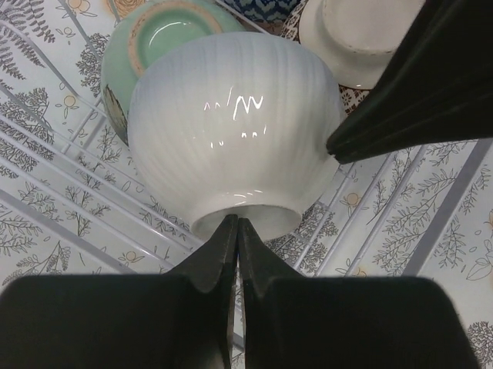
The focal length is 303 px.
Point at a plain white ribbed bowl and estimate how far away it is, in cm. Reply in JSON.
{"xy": [231, 130], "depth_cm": 11.9}
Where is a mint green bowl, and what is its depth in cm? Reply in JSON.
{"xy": [150, 42], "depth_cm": 16.4}
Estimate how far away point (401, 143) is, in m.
0.094
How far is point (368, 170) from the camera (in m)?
0.257
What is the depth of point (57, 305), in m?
0.032
